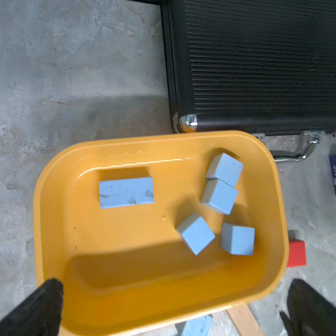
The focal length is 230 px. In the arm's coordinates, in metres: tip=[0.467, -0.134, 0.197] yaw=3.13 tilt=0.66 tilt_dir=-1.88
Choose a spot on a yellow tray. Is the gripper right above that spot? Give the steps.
Yellow tray: at (40, 205)
Going straight down, the gripper lands at: (141, 227)
Offset right in the image ≈ -0.092 m
Offset up in the image ≈ 0.028 m
Image right, in the arm's axes = (cos(yaw), sin(yaw)) = (cos(3.13), sin(3.13)) = (-1.000, 0.012)
Image up, in the arm's axes = (-sin(yaw), cos(yaw)) = (-0.012, -1.000)
Move = offset right × image right + offset up × image up = -0.092 × (-1.000, 0.012) + 0.028 × (-0.012, -1.000) = (0.092, -0.029) m
Goal = tip + move = (0.467, -0.134) + (0.092, -0.029) = (0.559, -0.163) m
Length of the move = √(0.092² + (-0.029)²) = 0.096 m
Lined up (within 0.02 m)? 0.096 ≥ 0.02, so no
